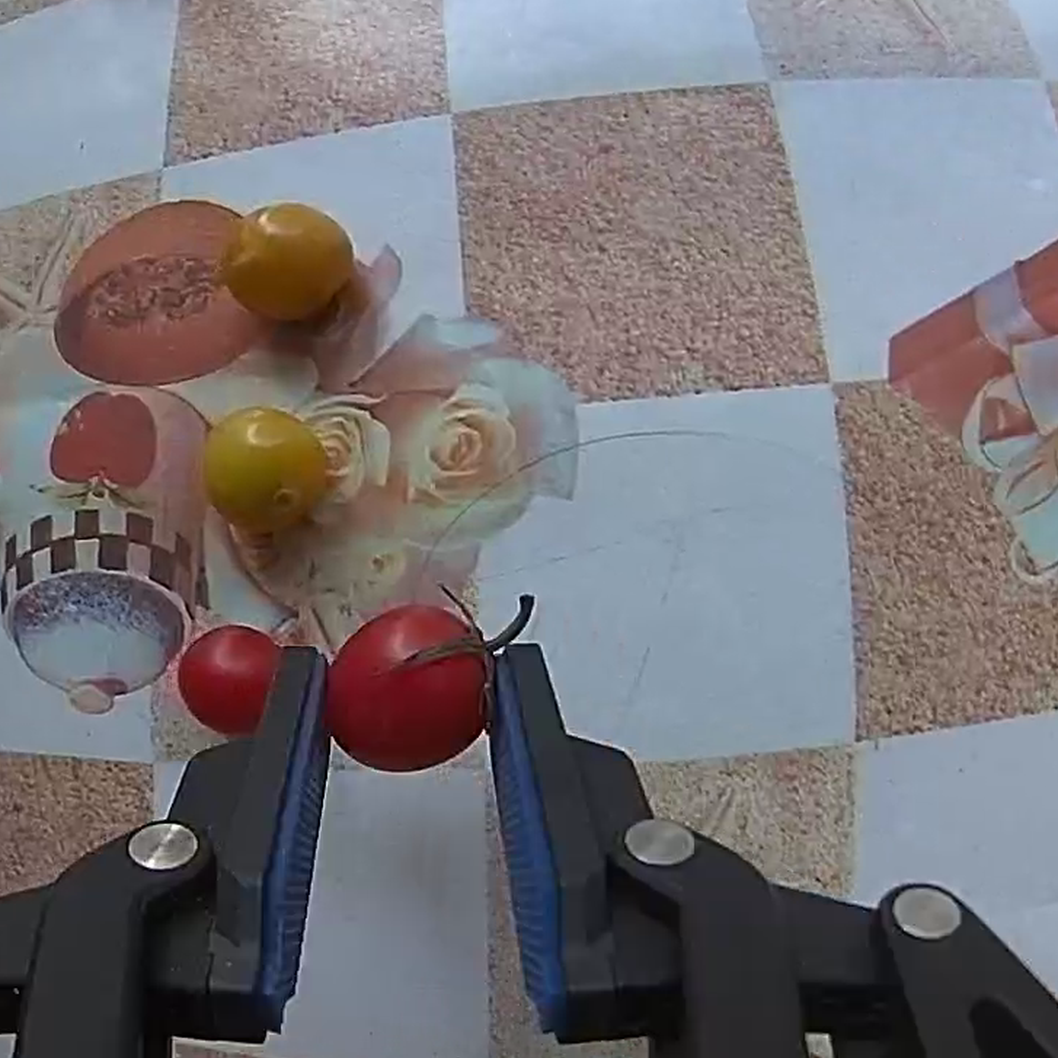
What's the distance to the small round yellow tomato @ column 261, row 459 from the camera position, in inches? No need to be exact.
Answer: 6 in
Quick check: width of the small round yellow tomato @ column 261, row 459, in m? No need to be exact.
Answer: 0.02 m
